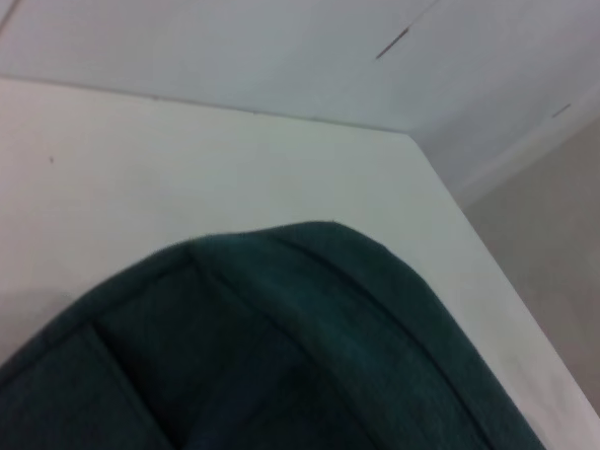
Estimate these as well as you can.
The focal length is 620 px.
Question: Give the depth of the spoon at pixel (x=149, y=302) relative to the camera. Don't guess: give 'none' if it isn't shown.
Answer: none

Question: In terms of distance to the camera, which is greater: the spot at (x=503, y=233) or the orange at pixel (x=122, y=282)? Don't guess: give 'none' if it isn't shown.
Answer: none

